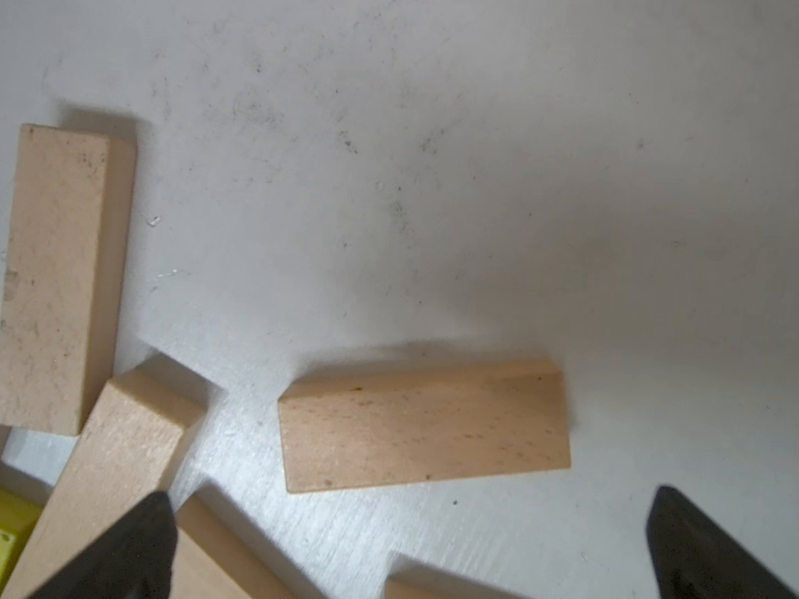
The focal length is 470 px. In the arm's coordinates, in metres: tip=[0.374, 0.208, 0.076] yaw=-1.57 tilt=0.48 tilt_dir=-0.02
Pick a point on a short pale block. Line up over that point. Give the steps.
Short pale block: at (422, 424)
Spot straight below the gripper: (397, 426)
Error right in the picture ≈ 0.008 m
Error up in the picture ≈ 0.001 m
Picture right, in the arm's axes = (cos(yaw), sin(yaw)) = (cos(-1.57), sin(-1.57)) = (0.001, -1.000)
Picture up, in the arm's axes = (-sin(yaw), cos(yaw)) = (1.000, 0.001)
Move = error right * picture right + error up * picture up = 0.008 * (0.001, -1.000) + 0.001 * (1.000, 0.001) = (0.001, -0.008) m
New position = tip + move = (0.374, 0.208) + (0.001, -0.008) = (0.375, 0.200) m
Length of the move = sqrt(0.001^2 + (-0.008)^2) = 0.008 m
Already lined up (within 0.02 m)? 0.008 < 0.02, so yes
